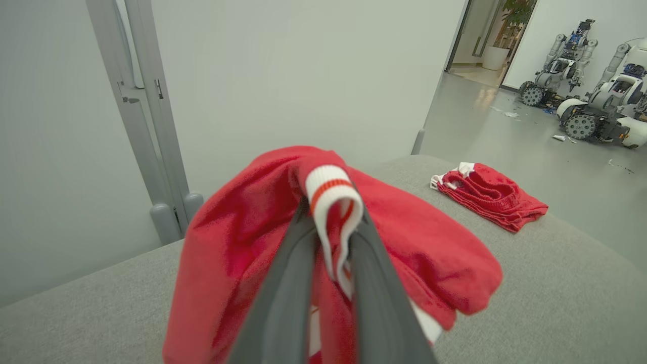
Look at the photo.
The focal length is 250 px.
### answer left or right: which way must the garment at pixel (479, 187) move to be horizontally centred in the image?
left

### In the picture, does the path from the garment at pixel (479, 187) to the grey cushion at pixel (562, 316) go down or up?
down

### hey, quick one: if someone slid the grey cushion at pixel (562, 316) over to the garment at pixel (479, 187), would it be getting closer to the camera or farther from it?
farther

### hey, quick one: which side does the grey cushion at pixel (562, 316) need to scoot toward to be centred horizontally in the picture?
left

